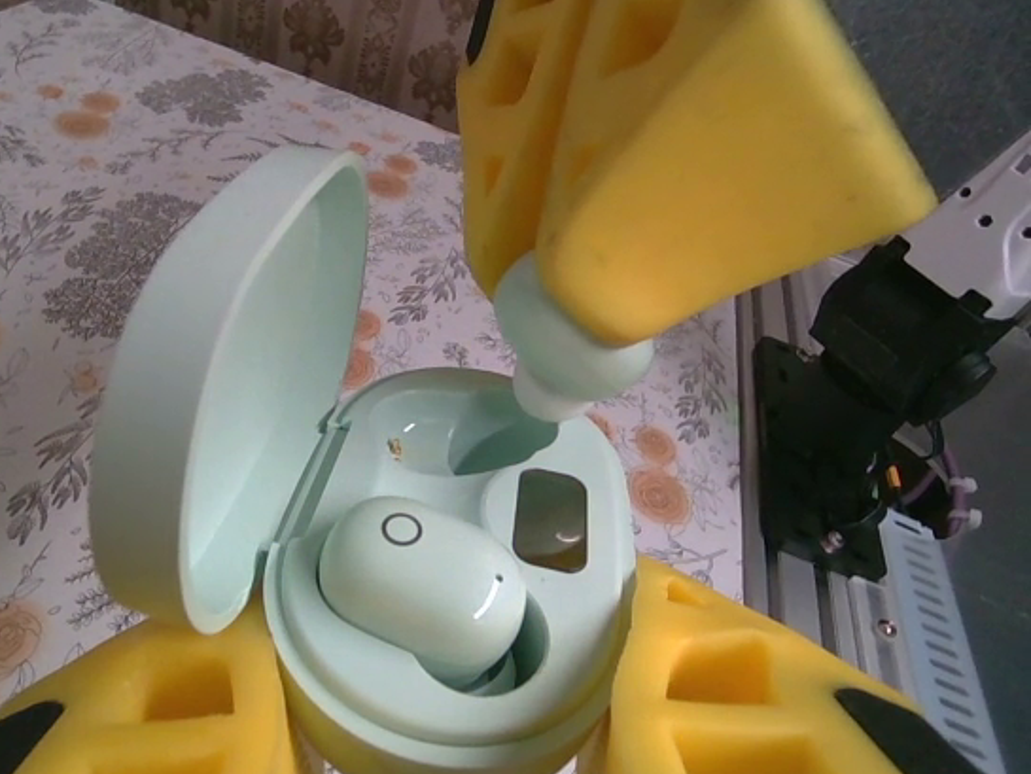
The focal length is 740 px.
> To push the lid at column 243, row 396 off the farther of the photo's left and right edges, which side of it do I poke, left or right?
Left
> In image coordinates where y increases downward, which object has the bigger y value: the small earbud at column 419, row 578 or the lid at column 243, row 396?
The small earbud
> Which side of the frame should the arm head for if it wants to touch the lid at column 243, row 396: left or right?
Left
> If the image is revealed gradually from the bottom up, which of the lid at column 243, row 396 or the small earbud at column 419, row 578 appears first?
The small earbud
